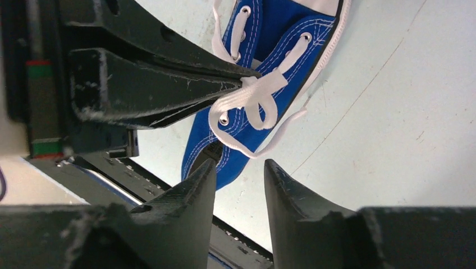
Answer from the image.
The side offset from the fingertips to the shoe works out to 3.3 centimetres right.
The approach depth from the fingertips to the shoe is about 9.3 centimetres.
